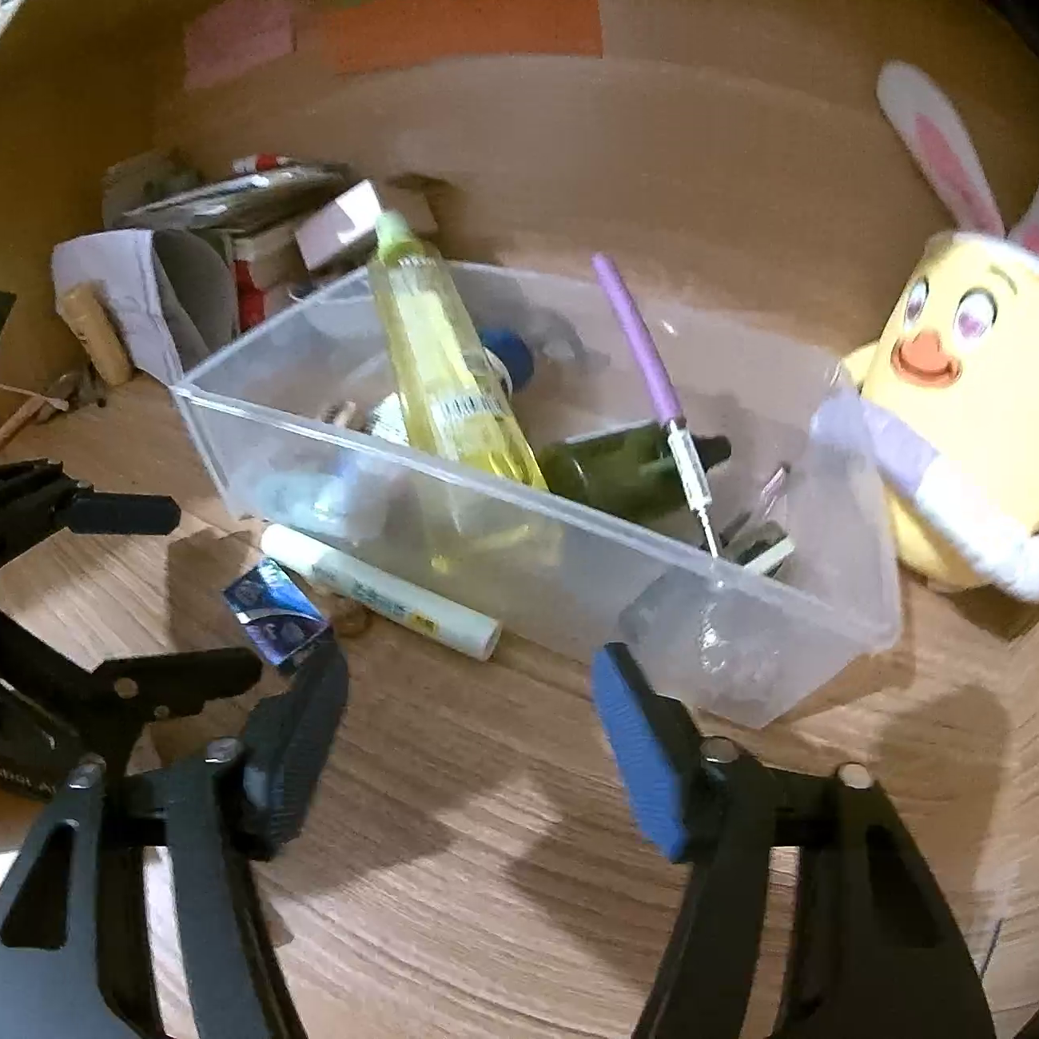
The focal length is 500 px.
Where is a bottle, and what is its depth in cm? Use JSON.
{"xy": [459, 416], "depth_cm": 17.7}
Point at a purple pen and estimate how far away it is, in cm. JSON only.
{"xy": [642, 344], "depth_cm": 18.8}
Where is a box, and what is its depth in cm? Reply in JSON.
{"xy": [739, 643], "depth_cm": 11.7}
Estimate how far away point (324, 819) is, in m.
0.13
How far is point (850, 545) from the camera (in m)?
0.13
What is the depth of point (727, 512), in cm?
21.3
